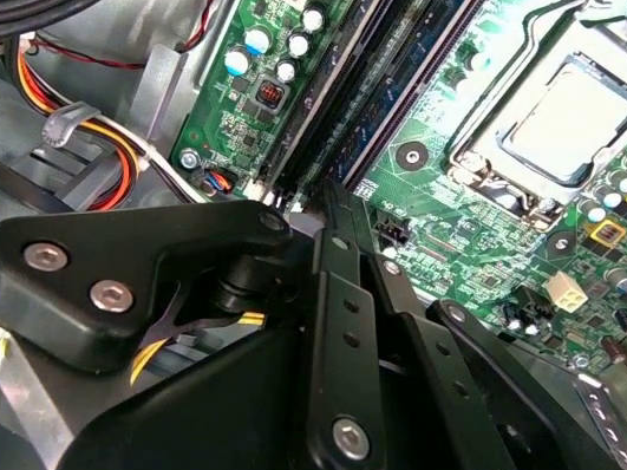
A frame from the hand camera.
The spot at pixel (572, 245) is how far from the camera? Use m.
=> I'd say 0.196 metres.
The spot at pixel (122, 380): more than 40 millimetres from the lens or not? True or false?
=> true
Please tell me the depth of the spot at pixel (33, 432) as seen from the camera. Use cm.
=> Approximately 6.9 centimetres.
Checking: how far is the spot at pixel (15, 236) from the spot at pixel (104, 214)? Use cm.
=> Somewhere around 1.8 centimetres.
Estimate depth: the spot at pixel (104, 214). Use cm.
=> The depth is 9.0 centimetres.
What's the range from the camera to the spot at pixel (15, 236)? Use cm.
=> 7.4 centimetres or so.
